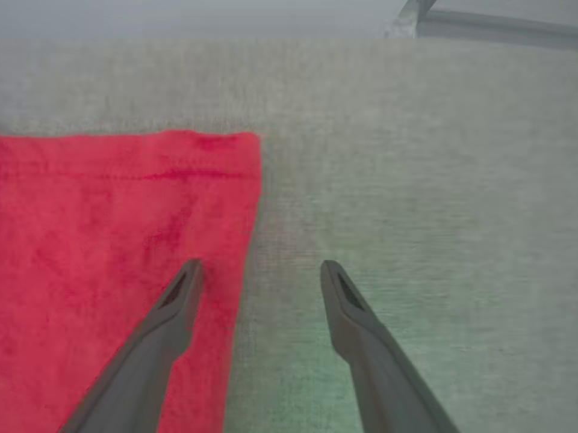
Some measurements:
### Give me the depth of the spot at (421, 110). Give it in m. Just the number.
0.161

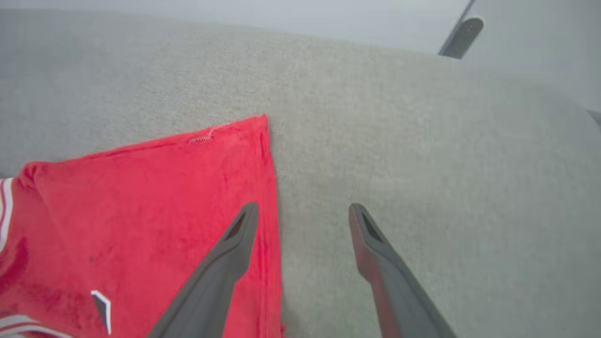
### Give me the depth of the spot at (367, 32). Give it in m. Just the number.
0.440

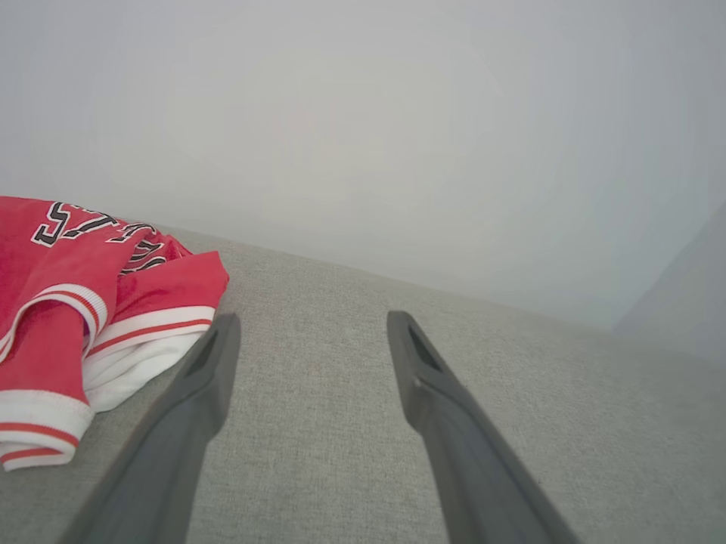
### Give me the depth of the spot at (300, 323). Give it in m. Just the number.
0.320

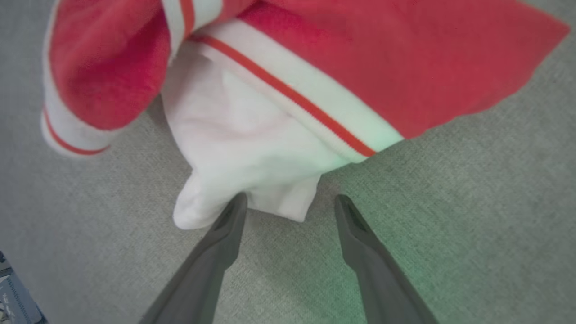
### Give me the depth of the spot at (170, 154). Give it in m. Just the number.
0.118

